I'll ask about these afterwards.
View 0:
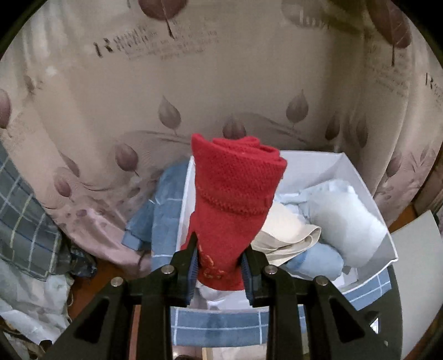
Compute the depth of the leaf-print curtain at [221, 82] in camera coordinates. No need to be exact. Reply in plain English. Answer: About 29 cm.
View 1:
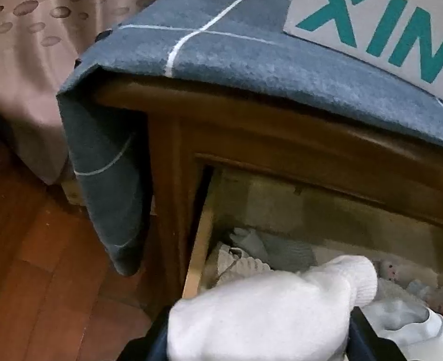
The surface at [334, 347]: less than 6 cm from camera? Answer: No
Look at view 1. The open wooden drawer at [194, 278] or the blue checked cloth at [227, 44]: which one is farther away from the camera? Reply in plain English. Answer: The open wooden drawer sits farther back.
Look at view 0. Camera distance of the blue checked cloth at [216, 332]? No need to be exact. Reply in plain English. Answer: It's 19 cm away.
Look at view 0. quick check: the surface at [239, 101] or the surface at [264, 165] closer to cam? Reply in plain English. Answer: Pretty sure it's the surface at [264, 165].
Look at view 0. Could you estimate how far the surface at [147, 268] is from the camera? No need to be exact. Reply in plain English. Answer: It's roughly 52 cm from the lens.
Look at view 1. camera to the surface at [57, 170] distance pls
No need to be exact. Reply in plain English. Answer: About 51 cm.
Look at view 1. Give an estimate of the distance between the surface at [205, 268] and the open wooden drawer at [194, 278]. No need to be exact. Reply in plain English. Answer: Approximately 4 cm.
